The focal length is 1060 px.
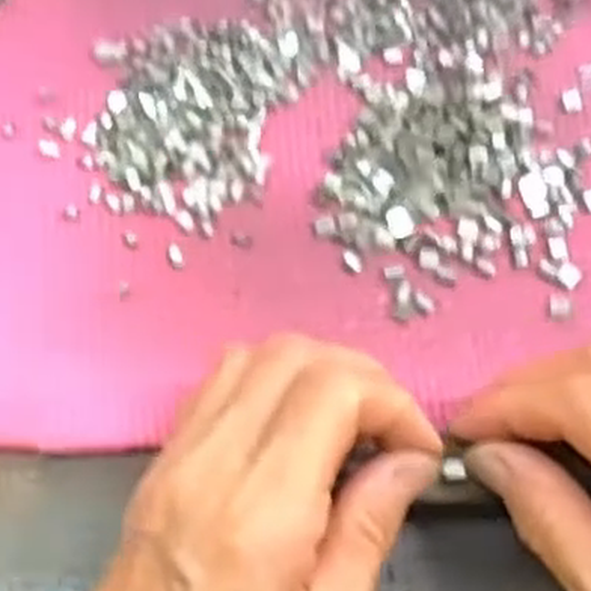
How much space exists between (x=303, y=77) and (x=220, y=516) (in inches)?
7.10

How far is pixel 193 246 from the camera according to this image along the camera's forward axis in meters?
0.352

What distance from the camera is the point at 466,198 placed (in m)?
0.361

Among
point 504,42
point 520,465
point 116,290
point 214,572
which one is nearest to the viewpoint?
point 214,572

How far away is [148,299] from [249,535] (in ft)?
0.383

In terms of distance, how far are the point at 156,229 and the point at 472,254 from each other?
4.15 inches

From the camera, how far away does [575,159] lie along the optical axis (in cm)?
37.2

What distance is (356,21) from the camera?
0.386 meters

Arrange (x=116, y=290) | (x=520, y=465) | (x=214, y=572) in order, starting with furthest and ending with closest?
(x=116, y=290) → (x=520, y=465) → (x=214, y=572)

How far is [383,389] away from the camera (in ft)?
0.916

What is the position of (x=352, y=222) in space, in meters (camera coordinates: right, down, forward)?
(0.019, -0.024, 0.357)

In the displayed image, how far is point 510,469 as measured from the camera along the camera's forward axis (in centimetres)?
28.6

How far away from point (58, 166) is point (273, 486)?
158 millimetres

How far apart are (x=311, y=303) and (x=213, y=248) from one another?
0.038 meters

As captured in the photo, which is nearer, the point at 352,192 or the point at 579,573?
the point at 579,573

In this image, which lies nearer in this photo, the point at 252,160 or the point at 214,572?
the point at 214,572

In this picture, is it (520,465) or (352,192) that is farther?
(352,192)

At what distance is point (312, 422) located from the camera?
265 millimetres

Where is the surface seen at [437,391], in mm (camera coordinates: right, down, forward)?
(45, 31, 340)

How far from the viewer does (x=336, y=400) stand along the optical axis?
269 mm

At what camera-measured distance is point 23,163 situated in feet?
1.185

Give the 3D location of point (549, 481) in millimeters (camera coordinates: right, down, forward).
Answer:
(66, 49, 279)

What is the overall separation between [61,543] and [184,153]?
135 mm
